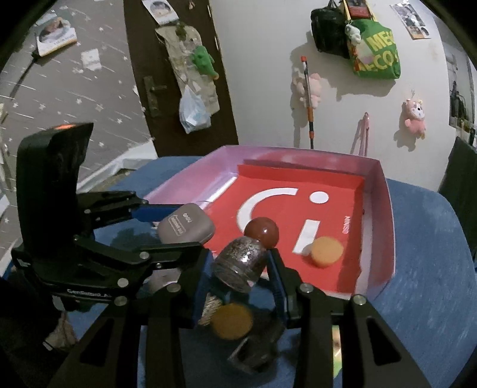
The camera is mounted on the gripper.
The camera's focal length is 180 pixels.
- Measure the box @ (x=387, y=238) to the glitter nail polish bottle @ (x=241, y=263), straight line.
- 14.4cm
- the glitter nail polish bottle @ (x=241, y=263), width
- 2.9cm
- What's nearer the camera in this picture, the orange disc or the dark nail polish bottle @ (x=256, y=352)?
- the dark nail polish bottle
- Figure out whether the glitter nail polish bottle @ (x=241, y=263) or the box is nearer the camera.
- the glitter nail polish bottle
